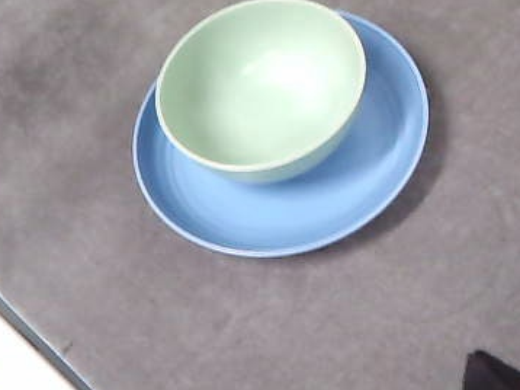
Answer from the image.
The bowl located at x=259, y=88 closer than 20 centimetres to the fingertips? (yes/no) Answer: No.
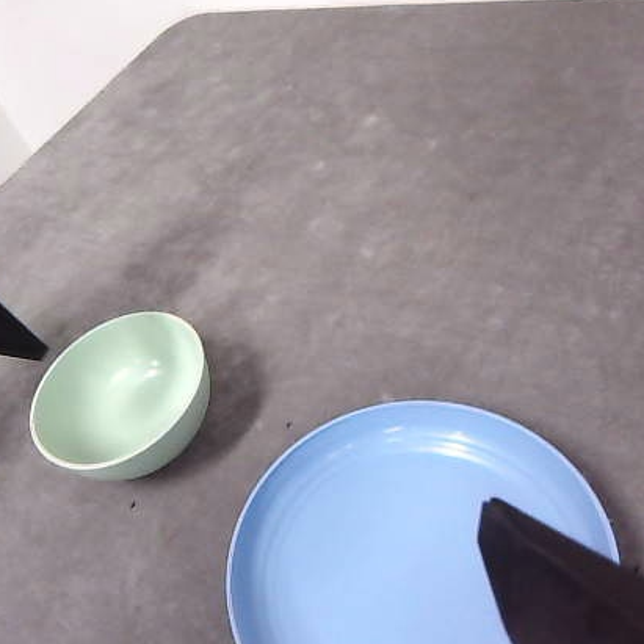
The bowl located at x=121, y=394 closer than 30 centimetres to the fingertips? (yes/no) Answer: No.
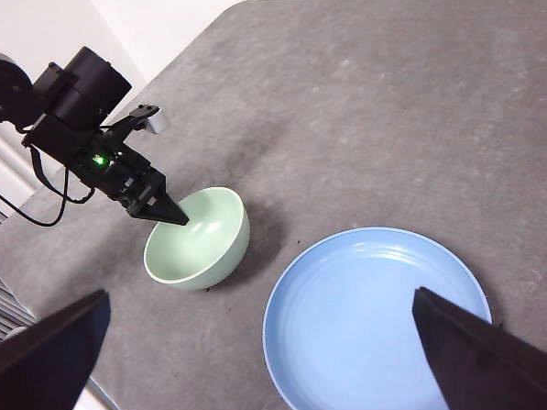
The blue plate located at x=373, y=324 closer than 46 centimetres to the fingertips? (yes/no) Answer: Yes.
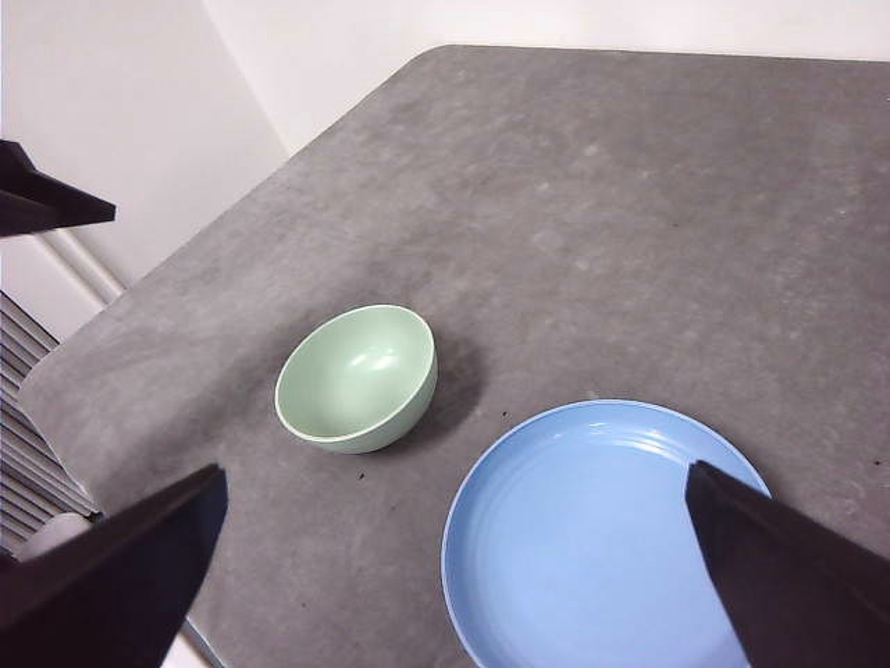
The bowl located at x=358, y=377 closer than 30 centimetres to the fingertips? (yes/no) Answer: No.
